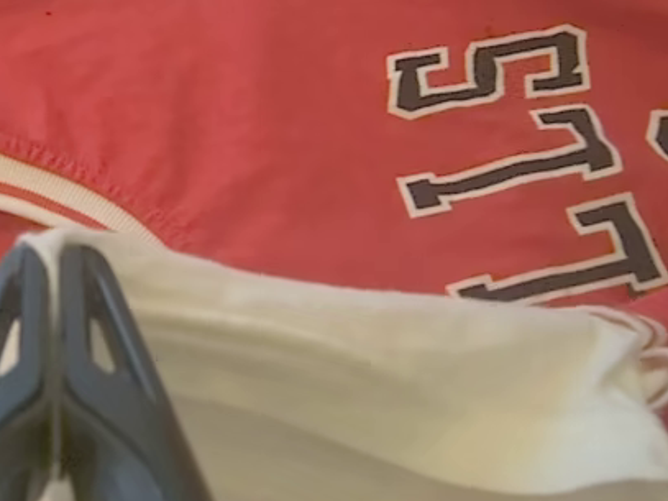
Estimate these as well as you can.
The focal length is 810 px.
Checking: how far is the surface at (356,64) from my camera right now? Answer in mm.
239 millimeters.
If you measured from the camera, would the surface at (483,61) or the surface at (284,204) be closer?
The surface at (284,204).
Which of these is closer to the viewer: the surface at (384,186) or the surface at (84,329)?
The surface at (84,329).
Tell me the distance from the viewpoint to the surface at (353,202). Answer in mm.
223 millimeters.
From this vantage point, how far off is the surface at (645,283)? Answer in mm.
243 millimeters.
